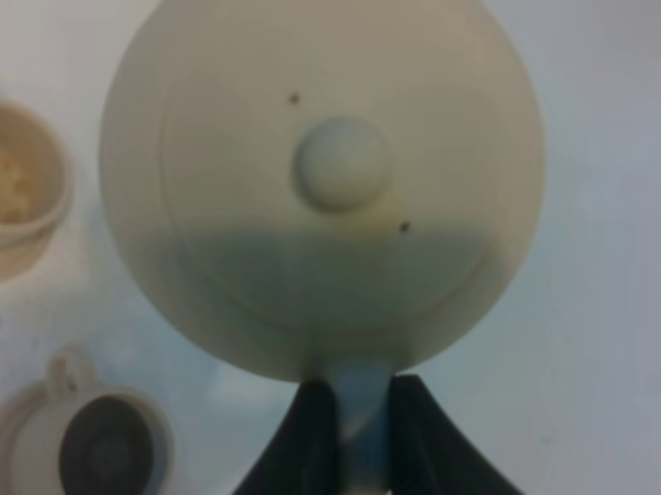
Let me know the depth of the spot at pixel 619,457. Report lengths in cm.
38 centimeters
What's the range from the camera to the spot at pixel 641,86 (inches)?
14 inches
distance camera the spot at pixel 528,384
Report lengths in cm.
38 centimeters
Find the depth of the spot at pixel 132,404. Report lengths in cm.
27 centimeters
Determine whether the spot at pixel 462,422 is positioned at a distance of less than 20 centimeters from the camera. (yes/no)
no
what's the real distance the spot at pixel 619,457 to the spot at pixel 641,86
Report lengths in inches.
9 inches
